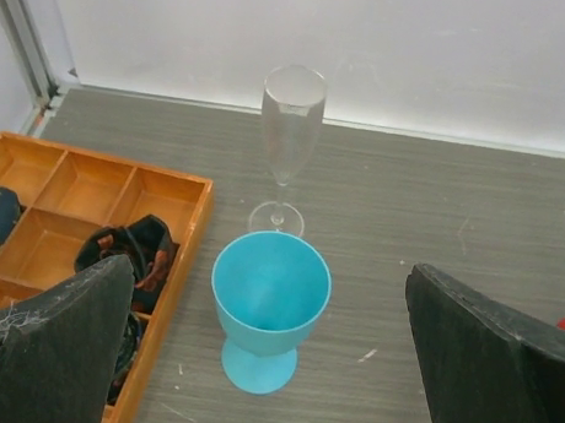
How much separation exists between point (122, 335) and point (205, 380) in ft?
1.121

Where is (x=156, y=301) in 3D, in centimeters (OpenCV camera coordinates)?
(-11.8, 8.4, 45.0)

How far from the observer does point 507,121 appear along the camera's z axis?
2.229 ft

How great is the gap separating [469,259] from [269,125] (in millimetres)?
307

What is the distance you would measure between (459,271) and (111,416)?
0.397 meters

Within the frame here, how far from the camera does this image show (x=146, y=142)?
0.630 metres

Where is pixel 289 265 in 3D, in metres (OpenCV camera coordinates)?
(0.005, 0.043, 0.385)

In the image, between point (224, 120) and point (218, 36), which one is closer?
point (218, 36)

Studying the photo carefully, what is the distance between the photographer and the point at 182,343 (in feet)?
1.566

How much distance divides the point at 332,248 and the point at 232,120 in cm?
23.6

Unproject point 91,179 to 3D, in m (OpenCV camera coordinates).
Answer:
(-0.231, -0.039, 0.577)

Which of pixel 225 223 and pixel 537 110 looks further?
pixel 537 110

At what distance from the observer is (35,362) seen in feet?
0.291

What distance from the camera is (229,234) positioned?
1.832 ft

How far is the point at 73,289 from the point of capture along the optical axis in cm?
11.1

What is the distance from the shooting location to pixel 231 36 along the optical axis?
617mm

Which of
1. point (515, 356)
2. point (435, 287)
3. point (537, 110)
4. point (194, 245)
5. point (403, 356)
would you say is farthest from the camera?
point (537, 110)

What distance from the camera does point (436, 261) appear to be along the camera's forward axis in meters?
0.563

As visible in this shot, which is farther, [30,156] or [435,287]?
[30,156]

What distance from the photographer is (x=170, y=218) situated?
55.9cm

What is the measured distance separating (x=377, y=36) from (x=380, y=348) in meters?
0.374

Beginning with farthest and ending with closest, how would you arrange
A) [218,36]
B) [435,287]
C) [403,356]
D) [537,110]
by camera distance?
[537,110], [218,36], [403,356], [435,287]

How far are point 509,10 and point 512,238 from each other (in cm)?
26.9
